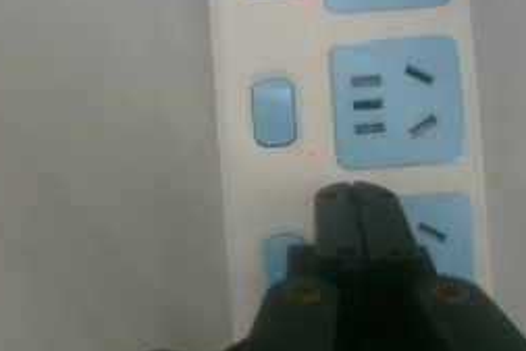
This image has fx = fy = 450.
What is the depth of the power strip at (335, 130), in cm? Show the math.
True size ≈ 7.0 cm
Opposite edges: (220, 138), (480, 120)
Size in pixels = √((480 - 220)² + (138 - 120)²) = 261 px
Depth = focal length · true size / size in pixels = 450 · 7.0 / 261 = 12.1 cm
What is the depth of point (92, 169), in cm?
15.2
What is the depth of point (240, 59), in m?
0.123
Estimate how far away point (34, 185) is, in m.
0.152
